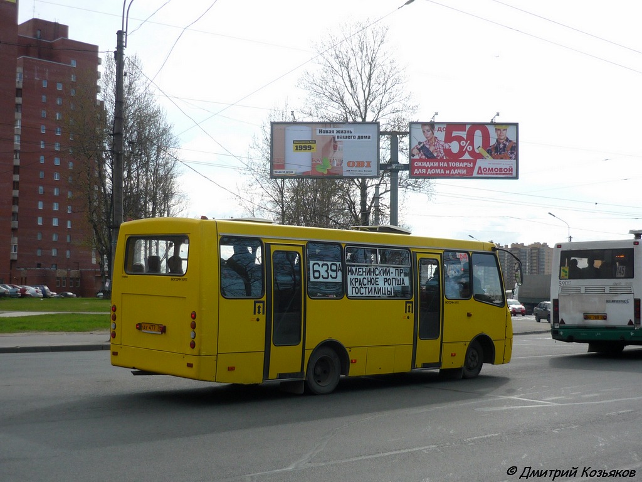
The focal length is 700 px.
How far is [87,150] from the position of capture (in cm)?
4875

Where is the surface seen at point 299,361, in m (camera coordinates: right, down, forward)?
(-0.32, 1.80, 10.49)

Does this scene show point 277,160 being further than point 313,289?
Yes

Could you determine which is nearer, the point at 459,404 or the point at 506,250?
the point at 459,404

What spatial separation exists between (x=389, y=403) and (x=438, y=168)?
2216cm

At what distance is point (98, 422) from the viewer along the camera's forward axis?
8.20m

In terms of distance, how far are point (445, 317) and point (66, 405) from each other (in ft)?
22.2

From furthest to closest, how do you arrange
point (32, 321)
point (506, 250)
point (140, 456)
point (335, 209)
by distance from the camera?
point (335, 209), point (32, 321), point (506, 250), point (140, 456)

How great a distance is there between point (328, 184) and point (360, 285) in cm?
2879

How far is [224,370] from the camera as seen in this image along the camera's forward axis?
9.50 metres

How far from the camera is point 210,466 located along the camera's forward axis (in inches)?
249

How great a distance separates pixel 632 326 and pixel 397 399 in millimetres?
9455

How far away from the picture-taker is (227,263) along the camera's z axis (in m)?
9.72

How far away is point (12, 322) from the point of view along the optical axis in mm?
24844

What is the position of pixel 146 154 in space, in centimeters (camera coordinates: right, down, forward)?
(-1153, -569, 4625)

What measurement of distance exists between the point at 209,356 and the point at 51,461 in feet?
10.3

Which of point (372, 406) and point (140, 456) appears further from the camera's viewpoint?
point (372, 406)

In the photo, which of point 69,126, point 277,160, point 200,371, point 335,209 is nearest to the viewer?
point 200,371

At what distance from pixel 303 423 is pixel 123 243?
4.15m

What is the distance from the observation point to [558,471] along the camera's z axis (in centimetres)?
646

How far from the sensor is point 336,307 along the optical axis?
11086 mm

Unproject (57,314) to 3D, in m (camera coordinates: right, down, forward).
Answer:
(-11.92, 3.30, 31.67)

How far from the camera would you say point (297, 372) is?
1048cm
